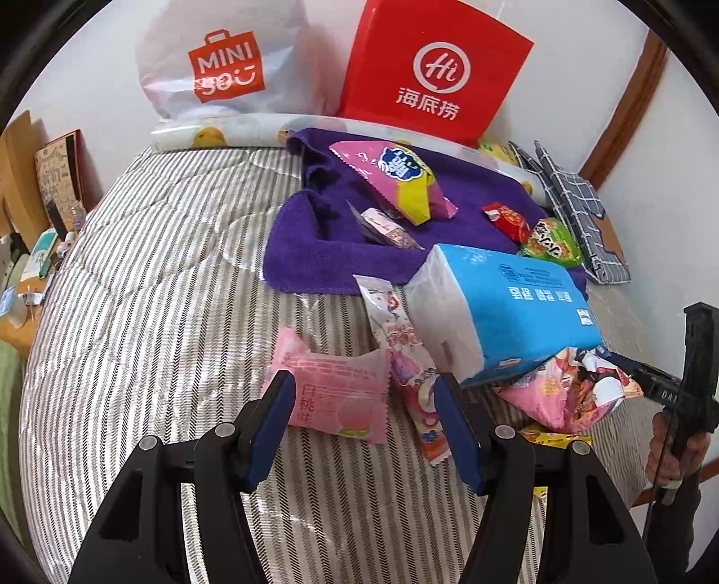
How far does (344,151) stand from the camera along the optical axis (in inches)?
8.33

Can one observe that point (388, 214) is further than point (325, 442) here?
Yes

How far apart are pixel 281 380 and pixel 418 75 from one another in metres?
0.403

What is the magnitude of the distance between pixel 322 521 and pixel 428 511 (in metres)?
0.061

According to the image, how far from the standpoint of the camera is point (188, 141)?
24.2 cm

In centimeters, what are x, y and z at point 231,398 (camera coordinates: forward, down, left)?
(13.7, 5.2, 7.6)

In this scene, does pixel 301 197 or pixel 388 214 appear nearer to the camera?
pixel 301 197

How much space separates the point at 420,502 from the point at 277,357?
0.385ft

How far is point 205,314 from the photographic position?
0.159 metres

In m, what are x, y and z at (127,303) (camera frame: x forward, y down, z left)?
(0.144, -0.002, 0.170)

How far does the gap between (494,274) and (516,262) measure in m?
0.034

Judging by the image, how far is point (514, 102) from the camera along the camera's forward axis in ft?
1.324

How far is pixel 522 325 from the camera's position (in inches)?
5.74

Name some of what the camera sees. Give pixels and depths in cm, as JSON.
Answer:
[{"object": "pink-and-yellow bag", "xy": [396, 179], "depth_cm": 21.5}, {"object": "blue tissue pack", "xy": [508, 306], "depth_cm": 15.0}, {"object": "red packet", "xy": [508, 220], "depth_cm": 29.6}, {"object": "striped bed cover", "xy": [148, 314], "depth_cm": 14.7}, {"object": "pink peach snack packet", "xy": [341, 395], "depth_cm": 13.6}, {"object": "purple towel", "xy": [314, 234], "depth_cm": 17.4}]

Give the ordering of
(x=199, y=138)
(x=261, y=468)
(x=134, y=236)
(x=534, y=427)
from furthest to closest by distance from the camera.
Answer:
(x=199, y=138), (x=134, y=236), (x=534, y=427), (x=261, y=468)

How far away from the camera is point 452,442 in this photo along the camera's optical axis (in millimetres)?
85

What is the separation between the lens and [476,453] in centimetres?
6.7

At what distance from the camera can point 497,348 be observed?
13.4 centimetres
